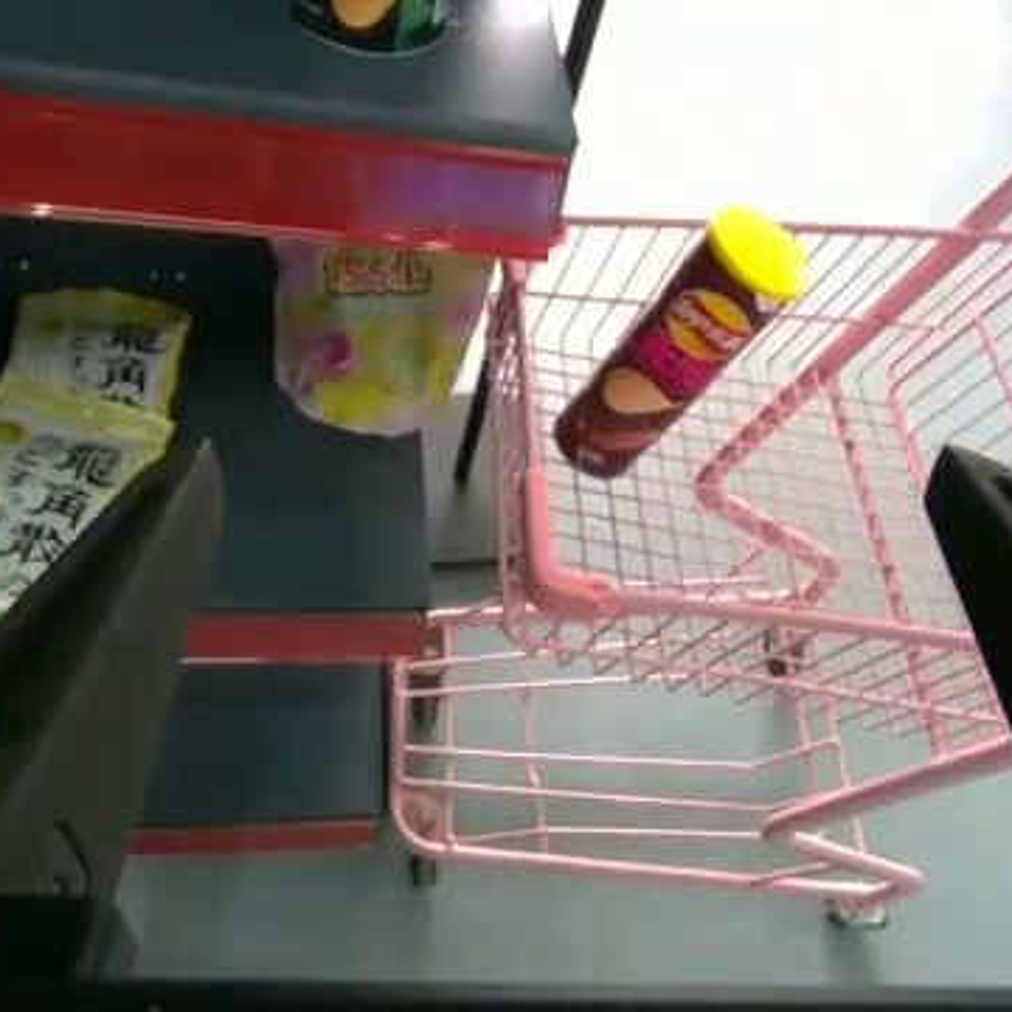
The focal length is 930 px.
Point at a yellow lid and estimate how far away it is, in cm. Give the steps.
Location: (757, 254)
Edge pixels: (720, 213), (800, 293)
Apparent size = sqrt((800 - 720)^2 + (293 - 213)^2) = 113 px
Physical size: about 6.4 cm
Distance from the camera = focal length * physical size / apparent size = 930 * 6.4 / 113 = 52.7 cm
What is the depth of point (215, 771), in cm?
98.0
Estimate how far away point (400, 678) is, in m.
1.054
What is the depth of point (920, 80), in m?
2.427
